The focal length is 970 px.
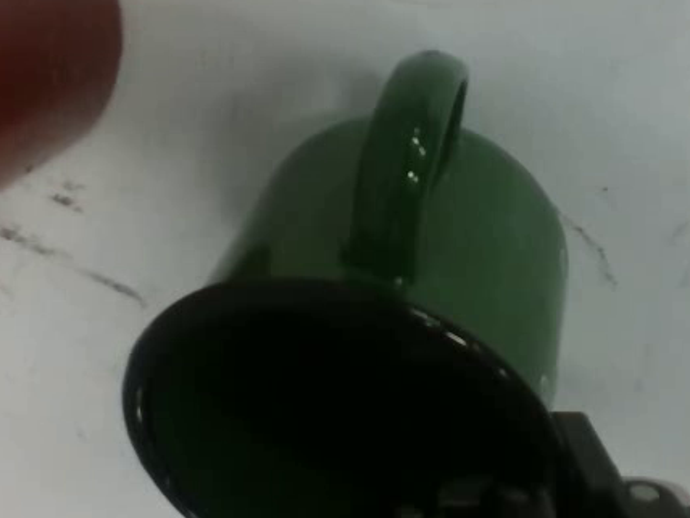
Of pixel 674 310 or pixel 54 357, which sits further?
pixel 54 357

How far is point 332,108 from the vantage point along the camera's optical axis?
9.75 inches

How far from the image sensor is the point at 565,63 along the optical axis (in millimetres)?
230

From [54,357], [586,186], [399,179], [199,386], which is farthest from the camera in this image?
[54,357]

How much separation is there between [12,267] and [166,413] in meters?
0.128

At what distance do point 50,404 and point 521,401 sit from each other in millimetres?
200

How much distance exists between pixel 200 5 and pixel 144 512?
0.167 metres

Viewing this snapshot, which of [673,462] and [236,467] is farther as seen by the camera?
[673,462]

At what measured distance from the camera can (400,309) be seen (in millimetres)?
143

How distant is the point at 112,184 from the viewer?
10.67 inches

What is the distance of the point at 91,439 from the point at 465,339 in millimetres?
198

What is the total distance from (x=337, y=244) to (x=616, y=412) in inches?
5.66

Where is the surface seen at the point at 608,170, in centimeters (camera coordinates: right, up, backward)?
(6.5, 2.2, -23.9)

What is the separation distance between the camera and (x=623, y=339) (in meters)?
0.257

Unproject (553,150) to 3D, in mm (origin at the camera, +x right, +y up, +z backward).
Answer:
(51, 27, -239)

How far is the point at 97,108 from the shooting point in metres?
0.253

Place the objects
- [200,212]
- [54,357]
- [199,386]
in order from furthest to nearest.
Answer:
[54,357] > [200,212] > [199,386]

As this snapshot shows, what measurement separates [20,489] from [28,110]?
0.544ft

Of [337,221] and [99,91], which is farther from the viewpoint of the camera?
[99,91]

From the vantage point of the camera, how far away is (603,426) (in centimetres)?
26.8

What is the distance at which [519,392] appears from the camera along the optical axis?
0.150 meters

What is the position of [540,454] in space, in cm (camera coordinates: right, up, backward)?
(3.1, -3.1, -15.4)

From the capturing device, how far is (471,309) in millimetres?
153
